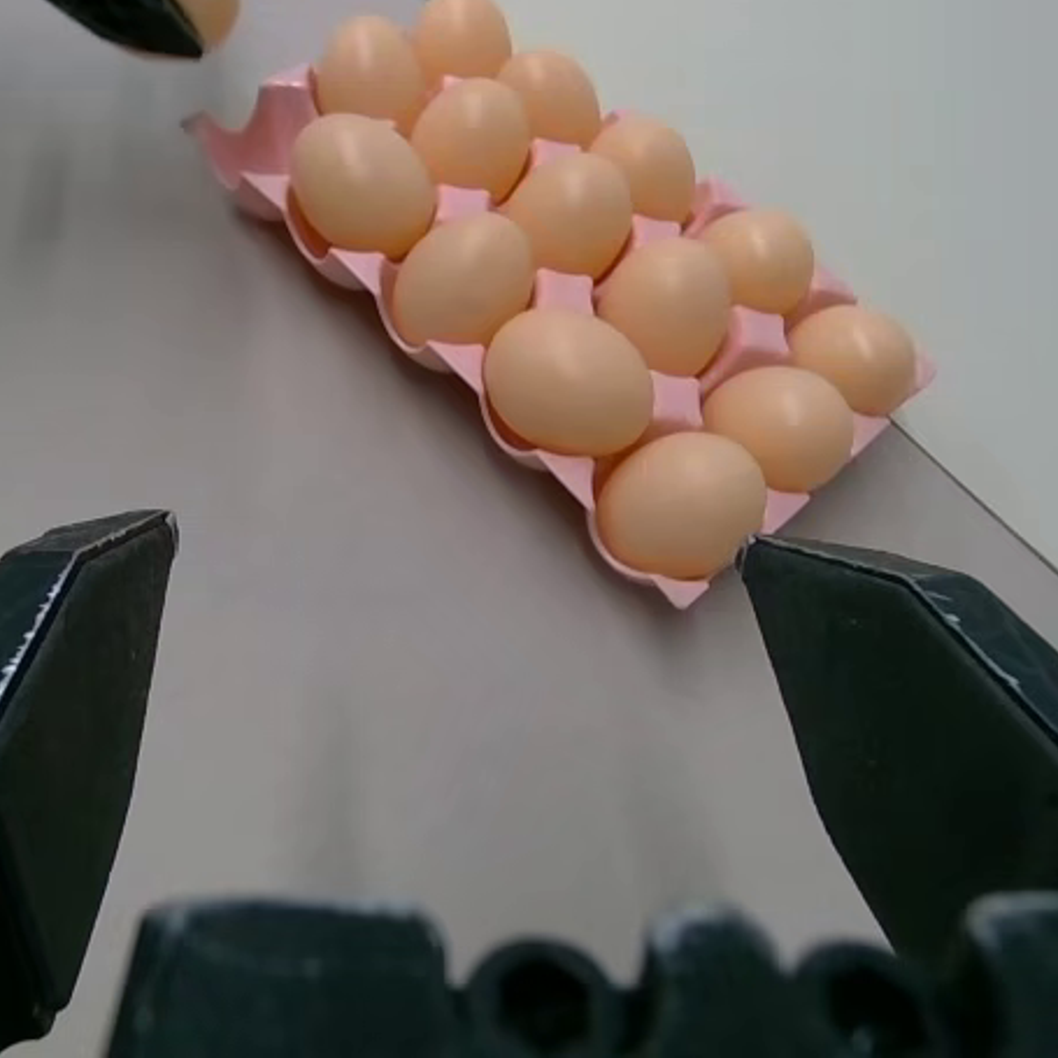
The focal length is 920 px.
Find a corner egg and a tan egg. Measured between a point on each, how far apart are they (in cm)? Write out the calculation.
Corner egg: at (466, 277), depth ≈ 26.8 cm
Tan egg: at (570, 389), depth ≈ 25.0 cm
Offset in the image plane ≈ 4.4 cm
Depth offset = 26.8 - 25.0 = 1.8 cm
Straight-line distance = sqrt(offset in the image plane^2 + depth offset^2) = sqrt(4.4^2 + 1.8^2) = 4.8 cm
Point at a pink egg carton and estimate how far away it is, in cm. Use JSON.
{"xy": [249, 161], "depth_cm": 32.8}
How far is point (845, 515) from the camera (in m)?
0.296
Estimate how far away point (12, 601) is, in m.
0.068
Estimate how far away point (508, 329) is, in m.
0.261
